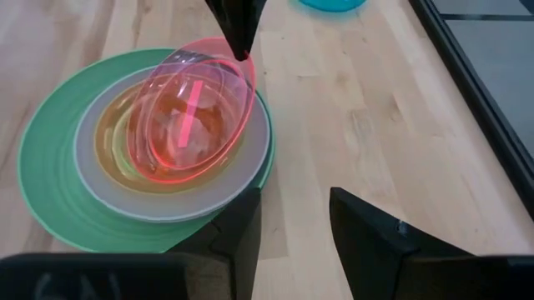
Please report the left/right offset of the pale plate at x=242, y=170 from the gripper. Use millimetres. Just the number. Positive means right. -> -37
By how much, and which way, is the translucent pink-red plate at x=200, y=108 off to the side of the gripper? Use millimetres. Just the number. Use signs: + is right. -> -89
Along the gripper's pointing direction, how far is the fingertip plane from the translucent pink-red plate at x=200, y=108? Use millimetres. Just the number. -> 214
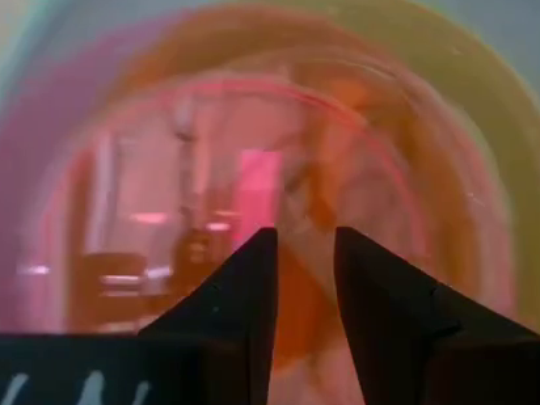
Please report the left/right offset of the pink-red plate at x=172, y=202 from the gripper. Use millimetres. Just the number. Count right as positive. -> -41
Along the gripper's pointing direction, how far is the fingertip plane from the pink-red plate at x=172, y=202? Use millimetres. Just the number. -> 30
